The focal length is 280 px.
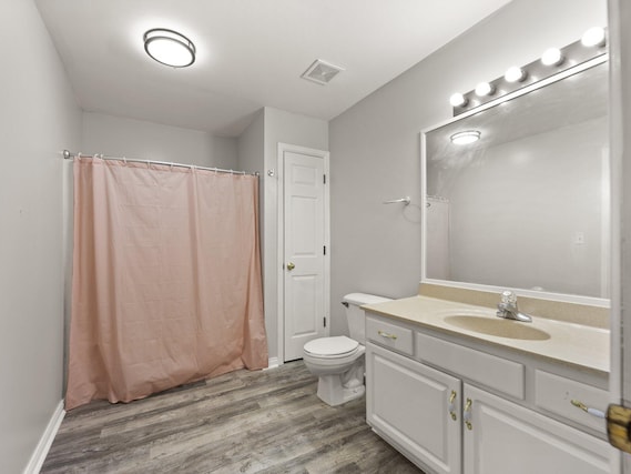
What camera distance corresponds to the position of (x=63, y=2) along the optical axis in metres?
1.43

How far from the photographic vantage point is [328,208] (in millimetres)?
2954

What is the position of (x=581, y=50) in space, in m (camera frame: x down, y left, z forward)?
(-0.84, -1.19, 1.32)

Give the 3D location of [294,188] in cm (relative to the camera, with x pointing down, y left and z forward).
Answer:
(-48, 21, 277)

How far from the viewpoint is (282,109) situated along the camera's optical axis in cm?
270

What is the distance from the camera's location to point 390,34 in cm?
177

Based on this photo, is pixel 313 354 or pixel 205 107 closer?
pixel 313 354

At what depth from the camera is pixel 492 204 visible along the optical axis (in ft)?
5.38

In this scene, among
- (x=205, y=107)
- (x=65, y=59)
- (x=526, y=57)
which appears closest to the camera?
(x=526, y=57)

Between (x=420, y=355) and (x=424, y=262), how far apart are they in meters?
0.74

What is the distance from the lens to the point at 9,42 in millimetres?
1161

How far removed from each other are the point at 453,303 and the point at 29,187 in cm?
240

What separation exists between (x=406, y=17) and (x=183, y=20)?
1.28 metres

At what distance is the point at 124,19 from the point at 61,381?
2.41m

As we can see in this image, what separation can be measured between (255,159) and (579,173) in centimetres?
242

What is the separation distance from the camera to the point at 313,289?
2.87 metres

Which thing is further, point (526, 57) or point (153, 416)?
point (153, 416)

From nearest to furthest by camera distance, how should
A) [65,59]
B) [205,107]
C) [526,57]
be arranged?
[526,57] < [65,59] < [205,107]

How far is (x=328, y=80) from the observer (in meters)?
2.24

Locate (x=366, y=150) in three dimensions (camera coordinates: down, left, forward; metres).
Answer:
(-0.76, -0.44, 2.50)

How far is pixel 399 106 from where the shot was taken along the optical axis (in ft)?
7.18

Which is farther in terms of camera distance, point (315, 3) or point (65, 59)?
point (65, 59)

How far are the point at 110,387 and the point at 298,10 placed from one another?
284 centimetres
